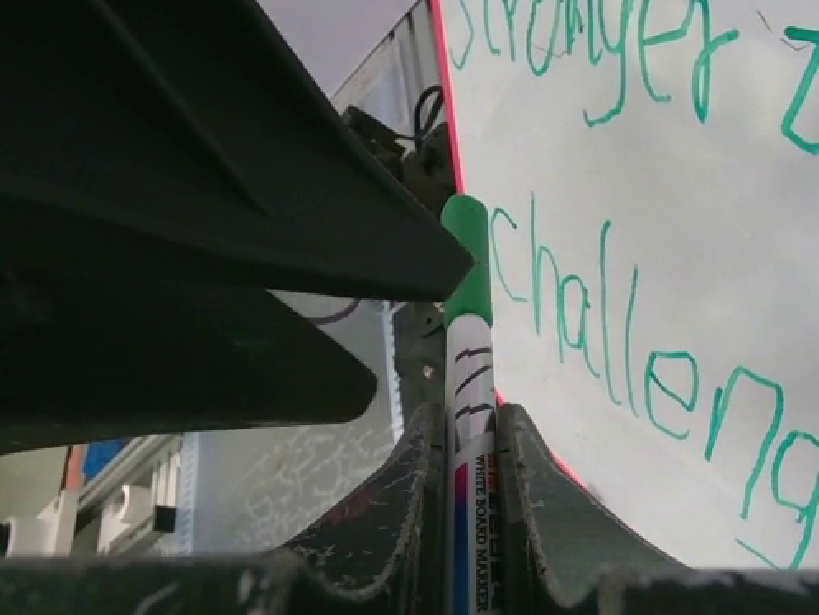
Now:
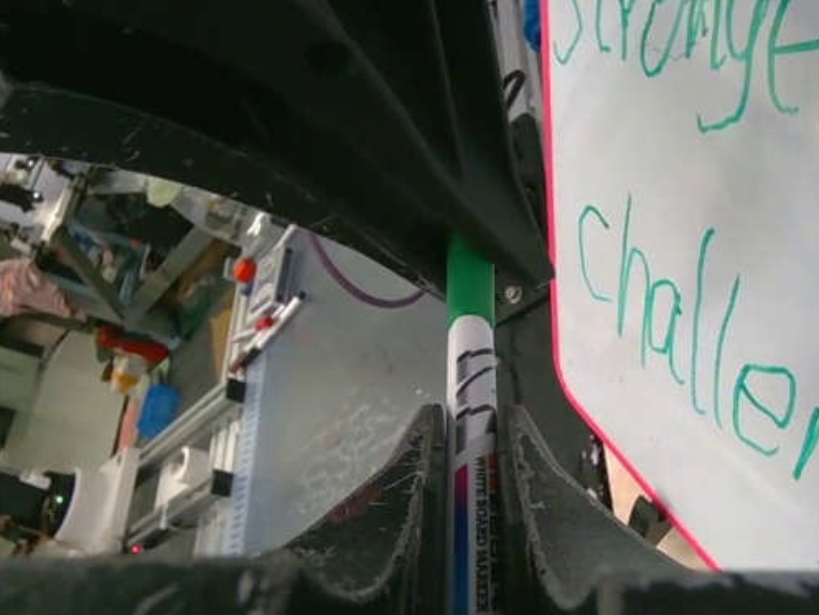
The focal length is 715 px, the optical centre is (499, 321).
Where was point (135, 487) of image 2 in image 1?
[76, 531]
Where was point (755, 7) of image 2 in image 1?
[622, 1]
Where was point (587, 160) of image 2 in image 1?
[491, 163]
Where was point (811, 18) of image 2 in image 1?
[672, 9]
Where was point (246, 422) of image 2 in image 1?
[186, 455]
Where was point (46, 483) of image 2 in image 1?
out of view
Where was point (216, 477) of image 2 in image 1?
[158, 513]
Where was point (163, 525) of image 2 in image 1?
hidden
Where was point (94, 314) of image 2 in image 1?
hidden
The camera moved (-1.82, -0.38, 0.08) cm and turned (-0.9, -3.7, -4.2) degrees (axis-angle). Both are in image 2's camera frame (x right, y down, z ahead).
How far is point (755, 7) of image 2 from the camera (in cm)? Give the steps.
Match in image 1: (622, 1)
Lens distortion: small
Without the rotation = (622, 1) rotated by (0.9, 3.7, 4.2) degrees = (695, -6)
Shift in x = 695 - 755 = -60 px
Pixels from centre = 695 - 499 = 196 px
Depth = (focal length * move right - pixels from centre * move ahead) / shift = (715 * (-1.82) - 196 * 0.08) / (-60) = (-1301.3 - 15.68) / (-60) = -1316.98 / (-60) = 21.9 cm
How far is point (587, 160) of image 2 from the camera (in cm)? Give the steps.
Match in image 1: (491, 163)
Lens distortion: small
Without the rotation = (491, 163) rotated by (0.9, 3.7, 4.2) degrees = (549, 152)
Shift in x = 549 - 587 = -38 px
Pixels from centre = 549 - 499 = 50 px
Depth = (focal length * move right - pixels from centre * move ahead) / shift = (715 * (-1.82) - 50 * 0.08) / (-38) = (-1301.3 - 4) / (-38) = -1305.3 / (-38) = 34.4 cm
